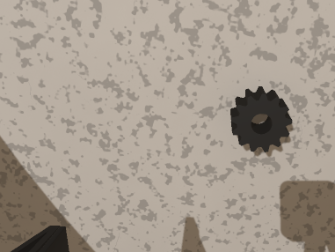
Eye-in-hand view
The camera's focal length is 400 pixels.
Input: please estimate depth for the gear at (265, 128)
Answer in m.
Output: 0.259 m
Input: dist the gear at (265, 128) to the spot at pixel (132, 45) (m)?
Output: 0.102 m
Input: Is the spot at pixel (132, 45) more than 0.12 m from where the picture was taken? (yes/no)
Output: yes
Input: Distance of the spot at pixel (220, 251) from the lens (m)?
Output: 0.308 m
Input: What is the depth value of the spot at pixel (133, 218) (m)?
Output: 0.308 m
